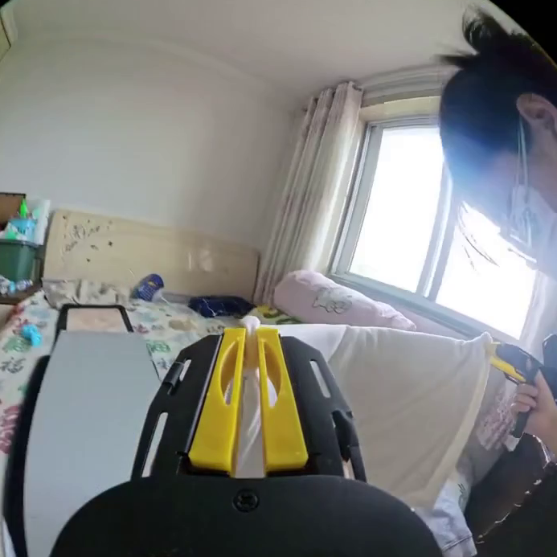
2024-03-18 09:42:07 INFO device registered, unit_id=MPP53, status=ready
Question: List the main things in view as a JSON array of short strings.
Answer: ["gripper", "pale cloth", "person", "bed", "headboard", "pink pillow", "window", "curtain", "green container"]

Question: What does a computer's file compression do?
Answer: It makes files take up less storage space by encoding their data more efficiently.

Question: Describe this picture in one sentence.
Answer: A black and yellow gripper holds a pale cloth in a bedroom, while a person on the right holds up another part of the cloth with a similar tool.

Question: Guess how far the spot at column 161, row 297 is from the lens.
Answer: Approx. 216 cm.

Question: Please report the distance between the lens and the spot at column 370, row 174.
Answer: Approx. 214 cm.

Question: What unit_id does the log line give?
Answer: The unit_id in the log line is MPP53.

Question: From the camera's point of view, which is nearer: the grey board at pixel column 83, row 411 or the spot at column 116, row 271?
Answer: The grey board at pixel column 83, row 411.

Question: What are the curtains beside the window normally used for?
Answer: Blocking light and giving privacy

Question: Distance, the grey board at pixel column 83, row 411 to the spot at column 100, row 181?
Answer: Approx. 230 cm.

